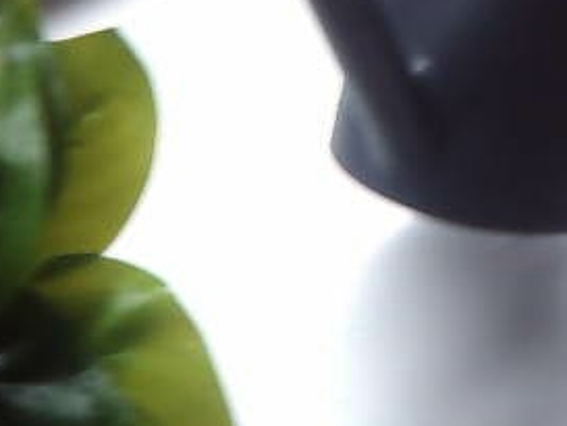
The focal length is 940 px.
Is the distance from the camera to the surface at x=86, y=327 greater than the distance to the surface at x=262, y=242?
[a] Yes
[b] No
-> b
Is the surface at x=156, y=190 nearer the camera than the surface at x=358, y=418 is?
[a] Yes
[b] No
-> b
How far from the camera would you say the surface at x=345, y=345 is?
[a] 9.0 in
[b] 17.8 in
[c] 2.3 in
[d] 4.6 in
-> b
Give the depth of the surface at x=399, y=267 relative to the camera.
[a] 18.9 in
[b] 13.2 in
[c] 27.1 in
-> a
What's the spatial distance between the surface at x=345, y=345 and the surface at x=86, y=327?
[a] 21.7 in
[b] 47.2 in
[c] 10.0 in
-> c
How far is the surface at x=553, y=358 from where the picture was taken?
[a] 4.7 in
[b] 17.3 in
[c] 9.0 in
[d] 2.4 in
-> b
